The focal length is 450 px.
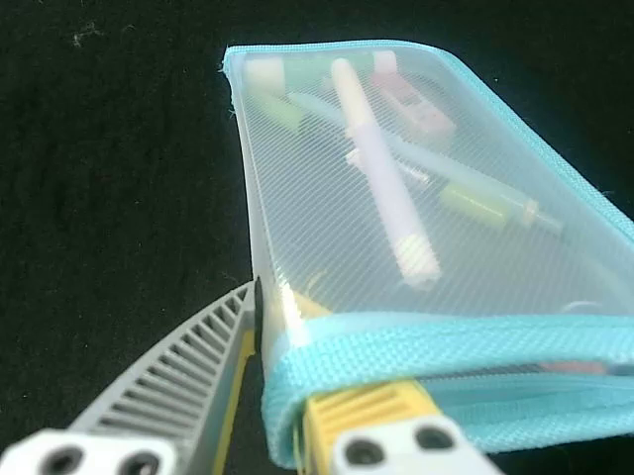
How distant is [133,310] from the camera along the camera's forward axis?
237 millimetres

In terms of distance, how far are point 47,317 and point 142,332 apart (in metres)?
0.05

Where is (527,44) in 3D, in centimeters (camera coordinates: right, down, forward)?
(13.3, -11.3, 27.3)

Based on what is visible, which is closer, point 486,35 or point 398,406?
point 398,406

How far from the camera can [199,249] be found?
24.5cm

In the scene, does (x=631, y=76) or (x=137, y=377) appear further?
(x=631, y=76)

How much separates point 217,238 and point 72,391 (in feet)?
0.34

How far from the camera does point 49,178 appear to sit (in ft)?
0.83

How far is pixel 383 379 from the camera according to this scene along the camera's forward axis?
0.09m

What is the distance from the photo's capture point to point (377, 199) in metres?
0.18

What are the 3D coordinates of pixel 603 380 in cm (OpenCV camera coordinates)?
(8.0, 4.0, 12.1)

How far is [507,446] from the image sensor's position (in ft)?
0.37

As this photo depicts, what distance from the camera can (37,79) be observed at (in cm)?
26.9

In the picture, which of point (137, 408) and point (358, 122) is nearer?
point (137, 408)

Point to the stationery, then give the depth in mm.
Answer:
[381,189], 182 mm

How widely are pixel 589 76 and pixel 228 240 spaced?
233 millimetres

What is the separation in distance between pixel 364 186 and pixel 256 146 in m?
0.05

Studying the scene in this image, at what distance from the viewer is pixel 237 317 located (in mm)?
111
